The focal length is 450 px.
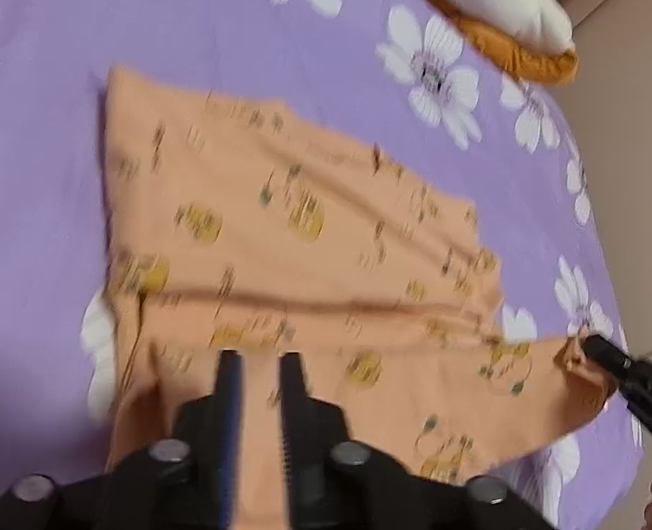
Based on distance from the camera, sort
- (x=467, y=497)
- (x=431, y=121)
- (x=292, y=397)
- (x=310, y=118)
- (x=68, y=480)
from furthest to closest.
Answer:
(x=431, y=121) > (x=310, y=118) > (x=68, y=480) > (x=292, y=397) > (x=467, y=497)

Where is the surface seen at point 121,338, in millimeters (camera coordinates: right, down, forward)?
(-86, 32, 172)

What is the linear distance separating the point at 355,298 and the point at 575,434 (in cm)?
37.5

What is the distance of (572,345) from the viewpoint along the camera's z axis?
274mm

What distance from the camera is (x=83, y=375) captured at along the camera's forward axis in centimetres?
15.8

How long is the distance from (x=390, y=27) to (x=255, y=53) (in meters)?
0.312

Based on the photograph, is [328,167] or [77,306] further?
[328,167]

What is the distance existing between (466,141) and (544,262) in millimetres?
205

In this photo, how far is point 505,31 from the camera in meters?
0.690

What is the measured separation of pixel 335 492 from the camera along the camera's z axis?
0.074 metres

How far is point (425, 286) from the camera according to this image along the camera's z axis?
328mm

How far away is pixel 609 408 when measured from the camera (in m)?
0.551

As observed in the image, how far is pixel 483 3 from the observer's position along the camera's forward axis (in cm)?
64.9

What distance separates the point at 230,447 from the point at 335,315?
0.587 ft

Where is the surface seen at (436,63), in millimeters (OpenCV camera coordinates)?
(183, -314, 636)

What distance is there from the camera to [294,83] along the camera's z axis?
0.370 meters

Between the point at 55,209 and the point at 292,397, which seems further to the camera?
the point at 55,209
